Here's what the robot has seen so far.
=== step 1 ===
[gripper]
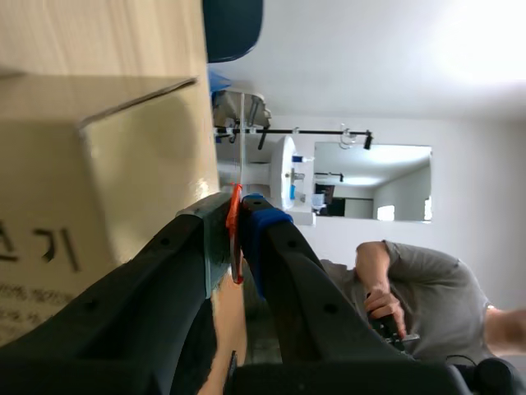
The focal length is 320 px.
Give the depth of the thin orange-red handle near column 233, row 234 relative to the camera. 11.2 cm
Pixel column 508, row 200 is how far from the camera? 216.9 cm
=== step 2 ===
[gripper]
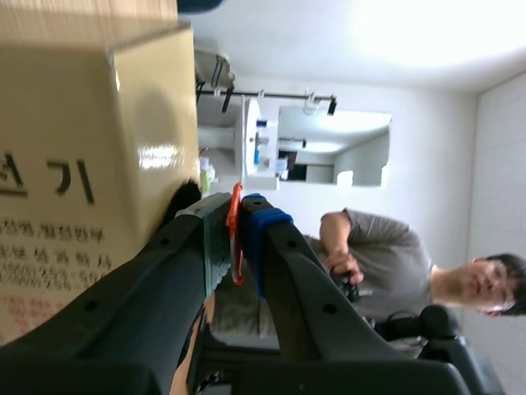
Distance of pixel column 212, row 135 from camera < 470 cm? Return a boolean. true
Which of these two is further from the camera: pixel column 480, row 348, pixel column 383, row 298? pixel column 480, row 348
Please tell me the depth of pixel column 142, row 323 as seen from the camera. 6.7 cm
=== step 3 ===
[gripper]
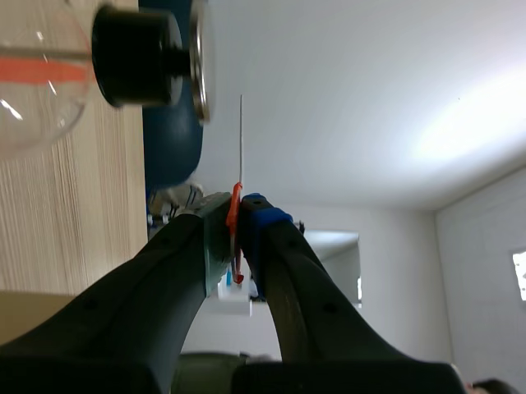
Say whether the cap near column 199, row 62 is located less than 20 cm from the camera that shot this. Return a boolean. true
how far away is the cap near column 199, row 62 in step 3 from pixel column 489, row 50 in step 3 128.3 cm
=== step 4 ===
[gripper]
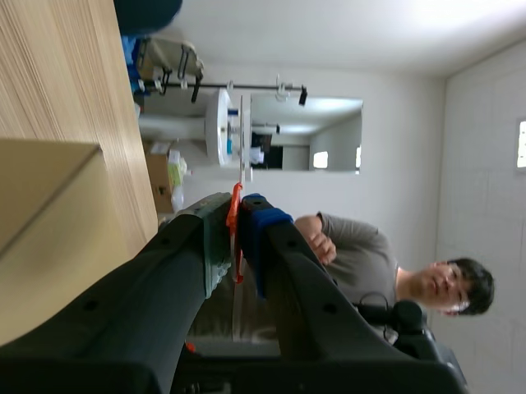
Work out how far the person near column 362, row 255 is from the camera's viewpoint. 107.7 cm
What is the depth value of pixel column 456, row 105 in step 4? 224.6 cm
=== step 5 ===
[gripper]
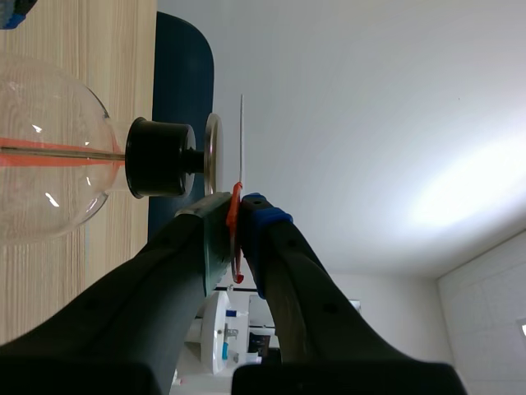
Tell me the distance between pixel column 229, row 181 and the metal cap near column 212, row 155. 140.0 cm
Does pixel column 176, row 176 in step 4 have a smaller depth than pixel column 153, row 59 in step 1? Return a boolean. false
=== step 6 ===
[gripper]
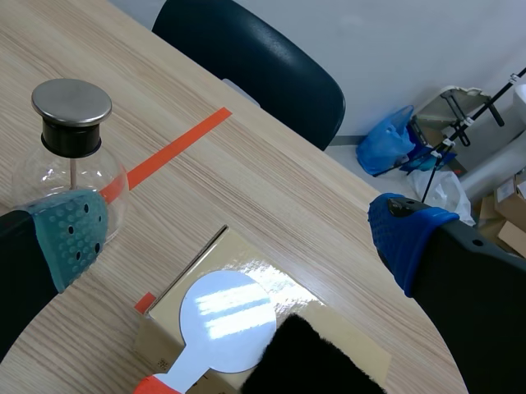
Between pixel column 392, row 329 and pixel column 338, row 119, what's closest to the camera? pixel column 392, row 329
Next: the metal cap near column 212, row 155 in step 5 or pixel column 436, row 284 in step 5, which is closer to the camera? the metal cap near column 212, row 155 in step 5
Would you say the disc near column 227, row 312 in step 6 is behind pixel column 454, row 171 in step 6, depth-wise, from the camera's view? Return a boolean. false
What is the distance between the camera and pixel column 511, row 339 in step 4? 181.1 cm
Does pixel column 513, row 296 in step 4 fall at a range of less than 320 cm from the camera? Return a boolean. true
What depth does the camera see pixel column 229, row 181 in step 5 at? 154.1 cm
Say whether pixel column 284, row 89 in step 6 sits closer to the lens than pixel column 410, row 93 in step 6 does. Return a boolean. true
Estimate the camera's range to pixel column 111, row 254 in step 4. 18.2 cm
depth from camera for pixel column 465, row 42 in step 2 168.3 cm
